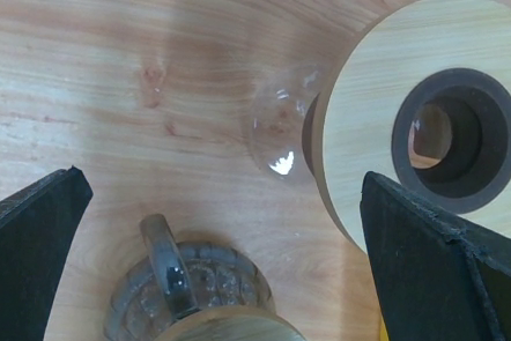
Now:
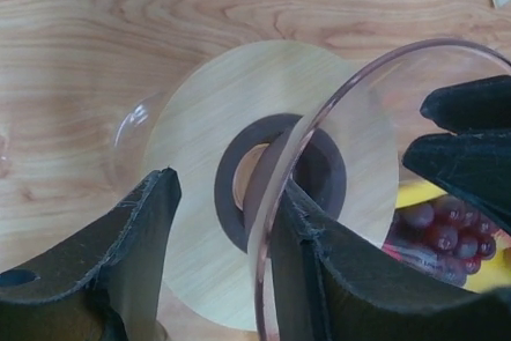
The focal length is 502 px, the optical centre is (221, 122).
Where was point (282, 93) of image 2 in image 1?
[468, 49]
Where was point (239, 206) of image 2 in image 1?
[406, 149]
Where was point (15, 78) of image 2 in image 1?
[183, 19]
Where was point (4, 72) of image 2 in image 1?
[174, 12]
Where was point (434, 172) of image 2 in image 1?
moved
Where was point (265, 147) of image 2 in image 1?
[440, 99]
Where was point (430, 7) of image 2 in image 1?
out of view
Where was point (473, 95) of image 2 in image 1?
moved
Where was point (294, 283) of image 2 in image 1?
on the gripper
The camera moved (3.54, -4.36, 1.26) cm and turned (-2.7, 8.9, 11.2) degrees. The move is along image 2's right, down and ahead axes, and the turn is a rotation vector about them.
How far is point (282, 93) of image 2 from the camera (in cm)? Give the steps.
Match in image 1: (468, 49)
Lens distortion: small
With the camera's turn undone = (468, 49) rotated by (2.7, -8.9, -11.2) degrees = (360, -7)
Disparity in y = -7 − 93 = -100 px
Pixels from centre = -7 − 122 = -129 px
Depth = (focal length × move down − pixels from centre × move ahead) ÷ disparity = (502 × (-4.36) − (-129) × 1.26) ÷ (-100) = (-2188.72 − (-162.54)) ÷ (-100) = -2026.18 ÷ (-100) = 20.3 cm
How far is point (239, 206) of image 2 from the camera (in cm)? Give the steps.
Match in image 1: (406, 149)
Lens distortion: small
With the camera's turn undone = (406, 149) rotated by (2.7, -8.9, -11.2) degrees = (321, 97)
Disparity in y = 97 − 206 = -109 px
Pixels from centre = 97 − 122 = -25 px
Depth = (focal length × move down − pixels from centre × move ahead) ÷ disparity = (502 × (-4.36) − (-25) × 1.26) ÷ (-109) = (-2188.72 − (-31.5)) ÷ (-109) = -2157.22 ÷ (-109) = 19.8 cm
